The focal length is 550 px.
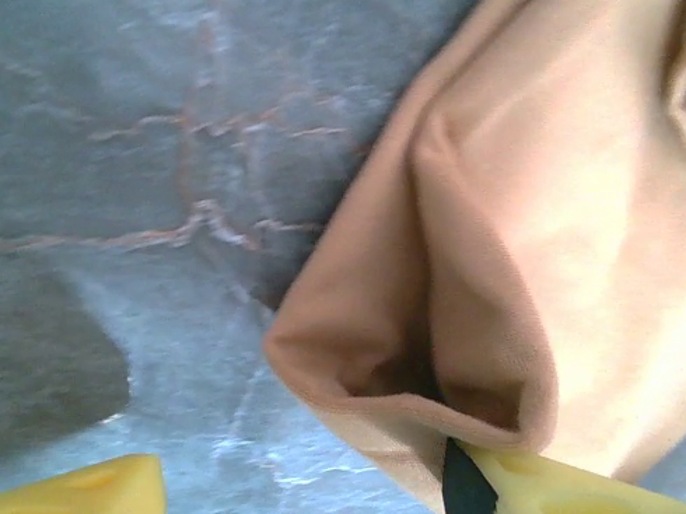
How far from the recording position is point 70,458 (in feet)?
0.31

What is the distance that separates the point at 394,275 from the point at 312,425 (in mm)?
45

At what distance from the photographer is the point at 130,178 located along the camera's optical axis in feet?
0.26

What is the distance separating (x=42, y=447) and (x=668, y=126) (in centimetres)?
14.6

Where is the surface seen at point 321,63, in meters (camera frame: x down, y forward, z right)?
(-0.031, 0.088, -0.004)

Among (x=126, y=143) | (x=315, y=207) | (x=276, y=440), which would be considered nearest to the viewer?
(x=126, y=143)

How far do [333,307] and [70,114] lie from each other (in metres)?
0.05

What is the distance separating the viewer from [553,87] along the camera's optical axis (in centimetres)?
10.8

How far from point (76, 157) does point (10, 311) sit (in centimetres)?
2.6

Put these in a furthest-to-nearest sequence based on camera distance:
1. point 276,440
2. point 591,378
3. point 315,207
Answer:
1. point 591,378
2. point 276,440
3. point 315,207

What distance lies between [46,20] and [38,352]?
4.9 cm

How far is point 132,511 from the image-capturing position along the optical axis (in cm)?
7.6

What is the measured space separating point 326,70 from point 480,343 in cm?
5.2

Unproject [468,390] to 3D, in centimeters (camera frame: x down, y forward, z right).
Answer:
(2.4, 10.1, 2.2)

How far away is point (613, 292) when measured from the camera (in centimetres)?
15.3

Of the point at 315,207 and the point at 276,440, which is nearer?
the point at 315,207

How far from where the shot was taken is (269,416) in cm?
11.8

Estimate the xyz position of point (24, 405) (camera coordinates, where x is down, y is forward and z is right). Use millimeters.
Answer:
(24, 85, -52)

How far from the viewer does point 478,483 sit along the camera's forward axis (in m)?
0.08

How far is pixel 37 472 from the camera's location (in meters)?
0.09

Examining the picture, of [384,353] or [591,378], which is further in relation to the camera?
[591,378]

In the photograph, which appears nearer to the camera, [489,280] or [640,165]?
[489,280]

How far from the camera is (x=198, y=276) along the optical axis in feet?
0.30
